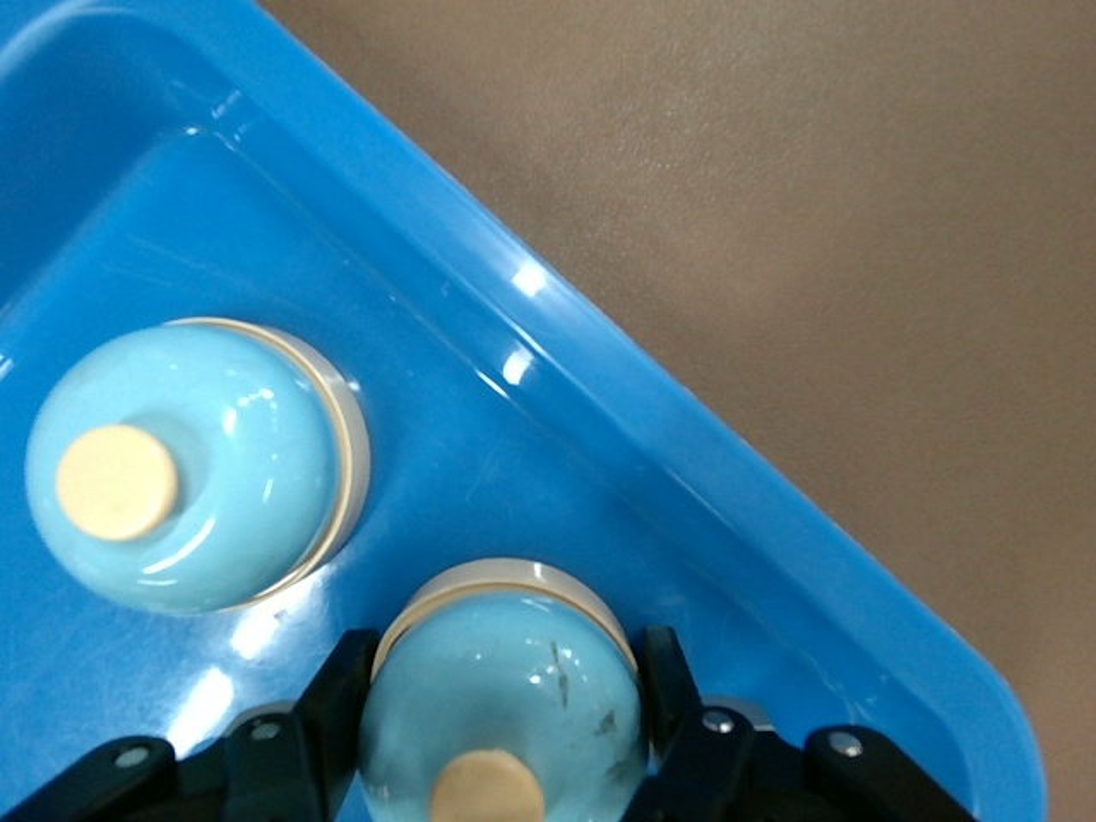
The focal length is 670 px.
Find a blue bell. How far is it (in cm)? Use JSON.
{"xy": [506, 702], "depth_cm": 11.9}
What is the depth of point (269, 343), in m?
0.139
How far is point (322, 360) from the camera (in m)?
0.152
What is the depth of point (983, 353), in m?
0.158
